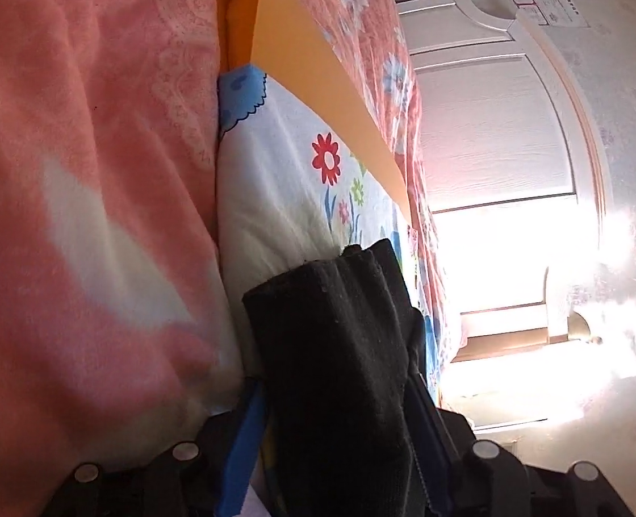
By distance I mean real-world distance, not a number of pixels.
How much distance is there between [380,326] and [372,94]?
1.902 feet

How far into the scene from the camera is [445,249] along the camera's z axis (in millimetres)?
1040

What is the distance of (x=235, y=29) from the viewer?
0.154 m

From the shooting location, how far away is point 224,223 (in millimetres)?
133

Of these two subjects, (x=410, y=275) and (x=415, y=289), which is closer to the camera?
(x=410, y=275)

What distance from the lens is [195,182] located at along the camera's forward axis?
12.5cm

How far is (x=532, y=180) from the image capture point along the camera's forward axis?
0.944m

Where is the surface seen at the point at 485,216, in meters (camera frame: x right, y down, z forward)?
(0.516, -0.141, 0.999)

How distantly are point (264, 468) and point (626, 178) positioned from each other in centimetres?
136.3

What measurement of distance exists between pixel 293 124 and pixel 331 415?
14.5cm

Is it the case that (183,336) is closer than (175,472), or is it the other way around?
(175,472)

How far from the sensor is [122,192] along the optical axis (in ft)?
0.299

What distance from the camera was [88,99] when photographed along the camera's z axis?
0.084 meters

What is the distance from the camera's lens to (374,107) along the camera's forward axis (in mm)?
601

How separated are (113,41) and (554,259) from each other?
1.141m

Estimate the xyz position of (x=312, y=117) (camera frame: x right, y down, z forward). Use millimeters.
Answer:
(-4, -87, 203)

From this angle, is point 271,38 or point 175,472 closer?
point 175,472
